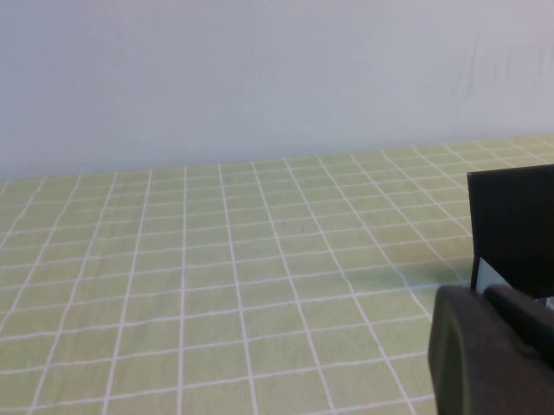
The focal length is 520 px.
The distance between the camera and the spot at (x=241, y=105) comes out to 76.5 centimetres.
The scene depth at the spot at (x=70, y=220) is 65.5 centimetres.
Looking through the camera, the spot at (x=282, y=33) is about 72.0 centimetres away.
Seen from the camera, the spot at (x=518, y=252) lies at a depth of 42.2 centimetres.
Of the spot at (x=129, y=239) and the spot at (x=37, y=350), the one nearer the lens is the spot at (x=37, y=350).
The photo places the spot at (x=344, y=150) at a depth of 81.4 centimetres.
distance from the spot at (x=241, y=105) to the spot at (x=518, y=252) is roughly 46.2 centimetres
